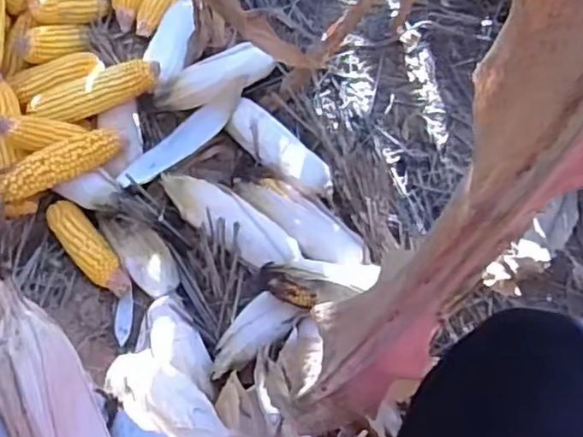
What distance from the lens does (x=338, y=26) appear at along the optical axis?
3.051 ft

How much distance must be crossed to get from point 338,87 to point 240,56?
16.5 cm

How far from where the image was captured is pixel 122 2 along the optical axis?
1021mm

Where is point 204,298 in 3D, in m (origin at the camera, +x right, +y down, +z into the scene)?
(-0.122, 0.110, 0.875)

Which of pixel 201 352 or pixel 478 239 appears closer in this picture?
pixel 478 239

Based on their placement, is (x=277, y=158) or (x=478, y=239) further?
(x=277, y=158)

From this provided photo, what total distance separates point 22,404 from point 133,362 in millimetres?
475

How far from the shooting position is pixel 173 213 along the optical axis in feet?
2.97

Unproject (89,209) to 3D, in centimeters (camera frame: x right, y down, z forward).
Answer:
(-29.1, -1.2, 89.4)

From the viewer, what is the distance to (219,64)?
926mm

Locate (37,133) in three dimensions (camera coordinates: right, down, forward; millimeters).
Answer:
(-350, -117, 849)

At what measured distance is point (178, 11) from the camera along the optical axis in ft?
3.23

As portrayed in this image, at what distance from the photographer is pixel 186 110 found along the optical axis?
3.069 feet

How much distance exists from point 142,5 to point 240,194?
14.73 inches

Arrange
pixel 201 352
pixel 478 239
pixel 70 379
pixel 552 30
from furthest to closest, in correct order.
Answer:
pixel 201 352, pixel 70 379, pixel 478 239, pixel 552 30

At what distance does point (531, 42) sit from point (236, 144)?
0.77 meters

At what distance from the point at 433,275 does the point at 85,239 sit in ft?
2.28

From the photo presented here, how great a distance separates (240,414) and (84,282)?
29.3cm

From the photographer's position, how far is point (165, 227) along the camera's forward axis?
89.8 centimetres

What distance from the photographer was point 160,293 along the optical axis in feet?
2.83

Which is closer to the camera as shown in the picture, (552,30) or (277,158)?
(552,30)

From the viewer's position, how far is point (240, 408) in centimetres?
75.9

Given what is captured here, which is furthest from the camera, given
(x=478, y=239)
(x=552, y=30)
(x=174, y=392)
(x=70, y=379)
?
(x=174, y=392)
